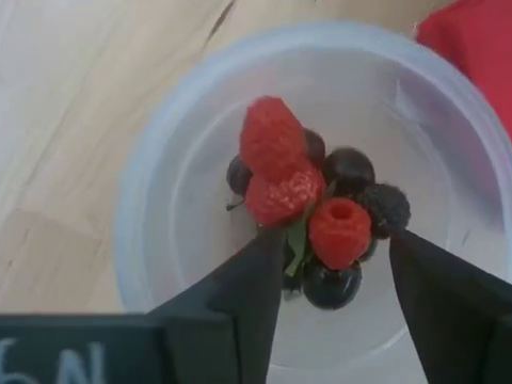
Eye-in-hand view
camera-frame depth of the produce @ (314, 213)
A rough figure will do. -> Roughly 12 centimeters.
